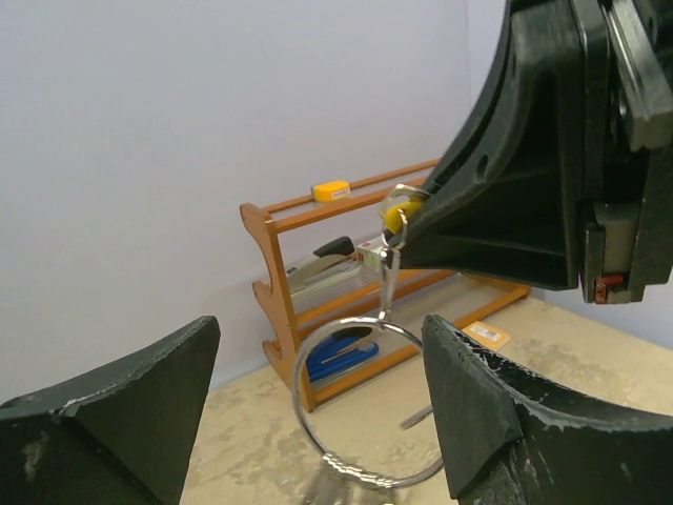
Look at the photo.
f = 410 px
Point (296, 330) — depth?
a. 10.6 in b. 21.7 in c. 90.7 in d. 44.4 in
b.
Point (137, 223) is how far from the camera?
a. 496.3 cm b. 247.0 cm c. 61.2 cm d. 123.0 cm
c.
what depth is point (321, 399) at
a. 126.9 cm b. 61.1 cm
b.
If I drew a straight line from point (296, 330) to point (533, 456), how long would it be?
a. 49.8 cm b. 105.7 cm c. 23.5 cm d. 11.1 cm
a.
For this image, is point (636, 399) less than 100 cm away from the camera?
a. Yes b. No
a.
